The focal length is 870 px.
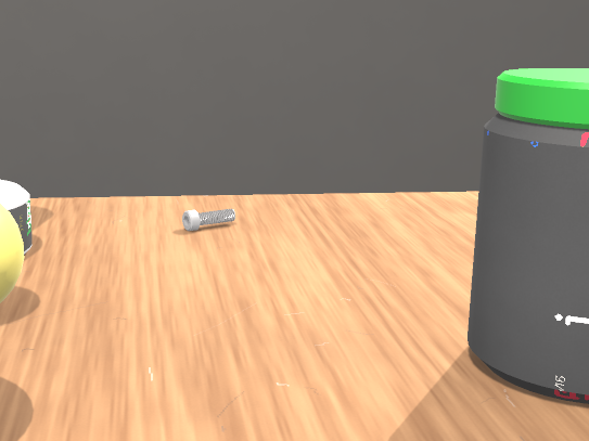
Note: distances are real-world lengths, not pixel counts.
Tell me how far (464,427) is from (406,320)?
3.89 inches

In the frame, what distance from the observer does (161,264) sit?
0.45 m

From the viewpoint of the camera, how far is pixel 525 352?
1.008ft

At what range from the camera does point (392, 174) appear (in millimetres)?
877

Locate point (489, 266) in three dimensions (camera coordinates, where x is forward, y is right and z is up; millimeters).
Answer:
(317, 71, -17)

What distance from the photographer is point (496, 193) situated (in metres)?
0.31

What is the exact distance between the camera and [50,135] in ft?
2.66

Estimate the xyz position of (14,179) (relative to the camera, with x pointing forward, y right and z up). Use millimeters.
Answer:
(813, -266, 39)

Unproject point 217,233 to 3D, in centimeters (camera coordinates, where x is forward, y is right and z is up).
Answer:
(51.6, -4.6, -0.8)

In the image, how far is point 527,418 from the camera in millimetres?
294

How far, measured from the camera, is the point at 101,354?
335 mm

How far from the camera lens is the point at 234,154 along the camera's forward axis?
84.4 centimetres

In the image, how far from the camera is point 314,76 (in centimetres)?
83.9
